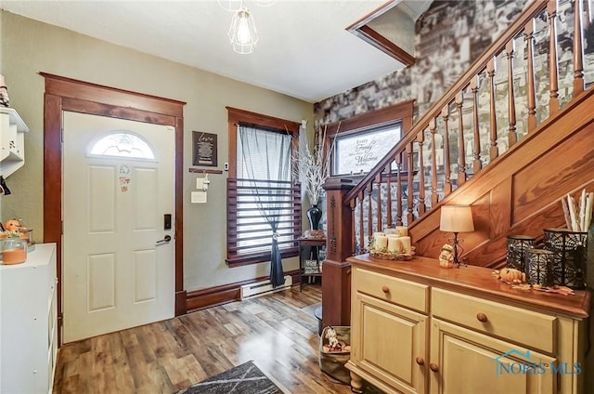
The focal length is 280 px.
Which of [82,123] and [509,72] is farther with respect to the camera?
[82,123]

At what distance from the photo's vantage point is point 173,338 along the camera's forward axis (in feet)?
8.86

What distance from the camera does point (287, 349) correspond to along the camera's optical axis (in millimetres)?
2492

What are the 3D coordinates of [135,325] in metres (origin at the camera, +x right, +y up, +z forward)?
(-1.71, -1.36, 2.92)

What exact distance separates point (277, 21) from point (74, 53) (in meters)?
1.96

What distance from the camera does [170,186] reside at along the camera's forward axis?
10.3 feet

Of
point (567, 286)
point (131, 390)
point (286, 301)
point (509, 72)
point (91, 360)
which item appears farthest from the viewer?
point (286, 301)

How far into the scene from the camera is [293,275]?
430 centimetres

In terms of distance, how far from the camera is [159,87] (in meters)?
3.12

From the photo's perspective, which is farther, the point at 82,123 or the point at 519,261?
the point at 82,123

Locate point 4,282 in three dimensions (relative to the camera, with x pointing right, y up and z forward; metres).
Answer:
(-1.70, -0.49, 1.60)

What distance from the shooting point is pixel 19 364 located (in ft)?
5.34

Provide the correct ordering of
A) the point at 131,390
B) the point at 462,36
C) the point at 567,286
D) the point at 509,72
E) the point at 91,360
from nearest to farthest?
the point at 567,286 < the point at 509,72 < the point at 131,390 < the point at 91,360 < the point at 462,36

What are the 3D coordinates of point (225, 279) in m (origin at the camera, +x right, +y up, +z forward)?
(-0.94, -1.08, 3.61)

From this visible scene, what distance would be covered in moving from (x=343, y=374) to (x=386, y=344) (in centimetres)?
52

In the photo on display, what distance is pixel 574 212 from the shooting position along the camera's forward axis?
136 centimetres

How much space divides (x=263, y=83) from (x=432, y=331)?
11.5 feet

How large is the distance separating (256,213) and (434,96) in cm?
267

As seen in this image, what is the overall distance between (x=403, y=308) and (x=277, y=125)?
316 cm

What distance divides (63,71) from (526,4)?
169 inches

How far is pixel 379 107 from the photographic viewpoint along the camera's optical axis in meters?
3.72

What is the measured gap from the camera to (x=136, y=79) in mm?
2971

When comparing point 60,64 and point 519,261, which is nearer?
point 519,261
